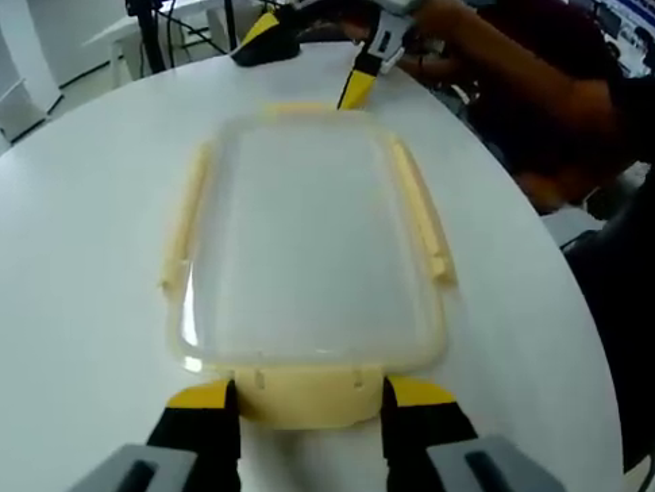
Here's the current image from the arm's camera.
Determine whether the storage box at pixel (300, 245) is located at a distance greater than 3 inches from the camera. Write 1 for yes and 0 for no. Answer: 1
